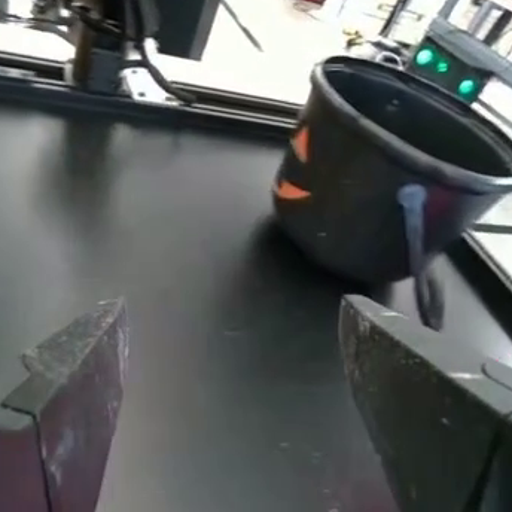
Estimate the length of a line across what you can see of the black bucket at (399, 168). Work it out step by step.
Real span ≈ 14.2 cm
Edge pixels: (296, 129), (467, 225)
Span in pixels = √((467 − 296)² + (225 − 129)²) = 196 px
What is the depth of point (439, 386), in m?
0.071
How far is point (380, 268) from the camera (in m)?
0.375
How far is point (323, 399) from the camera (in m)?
0.314
